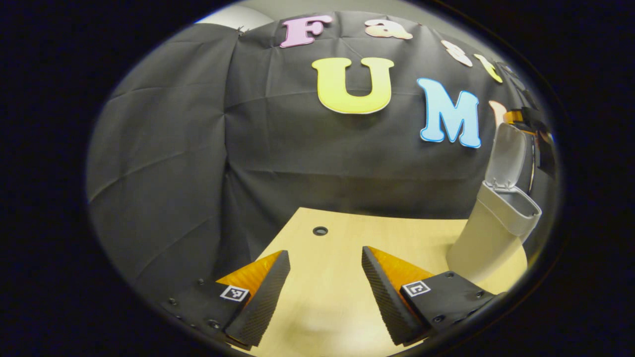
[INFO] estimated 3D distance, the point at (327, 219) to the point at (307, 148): 45.8 cm.
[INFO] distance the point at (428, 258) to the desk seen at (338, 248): 39.6 cm.
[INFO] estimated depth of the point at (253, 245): 138.7 cm.
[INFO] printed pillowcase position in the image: Not in this picture.
